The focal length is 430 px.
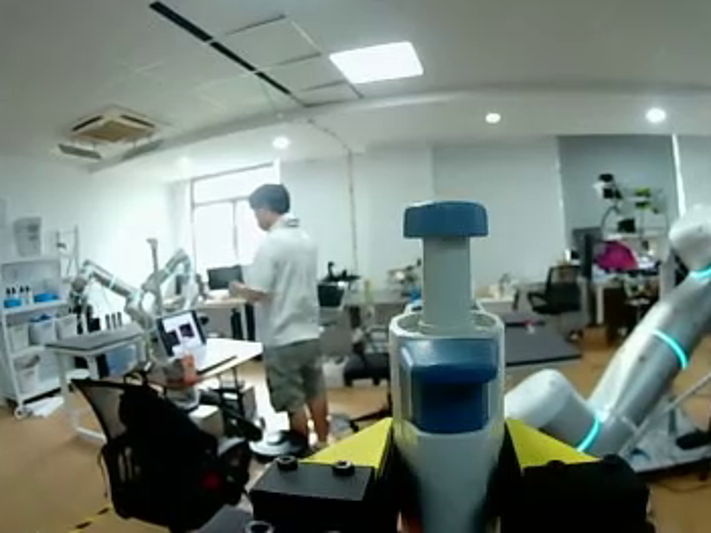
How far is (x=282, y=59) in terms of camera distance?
280.8 centimetres

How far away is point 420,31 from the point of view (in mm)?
2485

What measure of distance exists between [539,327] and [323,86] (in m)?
2.570

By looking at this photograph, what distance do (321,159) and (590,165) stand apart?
3.479 m

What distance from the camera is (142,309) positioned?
8.686 feet

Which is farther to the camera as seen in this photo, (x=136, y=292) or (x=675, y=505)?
(x=136, y=292)

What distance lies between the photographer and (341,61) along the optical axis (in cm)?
283.1

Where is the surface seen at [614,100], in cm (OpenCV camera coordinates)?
(236.6, -159.7, 329.0)

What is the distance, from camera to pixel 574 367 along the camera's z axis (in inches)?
139.49

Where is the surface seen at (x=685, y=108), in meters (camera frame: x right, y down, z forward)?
(3.298, -1.673, 3.236)

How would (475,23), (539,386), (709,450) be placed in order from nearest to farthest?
(539,386) → (709,450) → (475,23)

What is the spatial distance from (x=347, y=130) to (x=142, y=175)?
128.08 inches

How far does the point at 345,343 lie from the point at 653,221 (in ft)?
9.280

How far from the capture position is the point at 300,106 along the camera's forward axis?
12.659 feet

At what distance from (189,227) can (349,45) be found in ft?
14.619

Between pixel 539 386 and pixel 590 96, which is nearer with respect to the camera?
pixel 539 386

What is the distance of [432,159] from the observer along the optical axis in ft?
16.926

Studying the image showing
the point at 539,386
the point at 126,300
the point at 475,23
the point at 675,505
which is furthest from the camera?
the point at 126,300

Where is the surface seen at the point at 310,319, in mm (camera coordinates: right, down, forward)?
(-234, 270, 2214)

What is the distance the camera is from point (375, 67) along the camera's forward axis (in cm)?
297.0

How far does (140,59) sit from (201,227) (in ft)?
13.085

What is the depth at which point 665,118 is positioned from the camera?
11.969 feet

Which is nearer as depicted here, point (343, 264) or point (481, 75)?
point (481, 75)
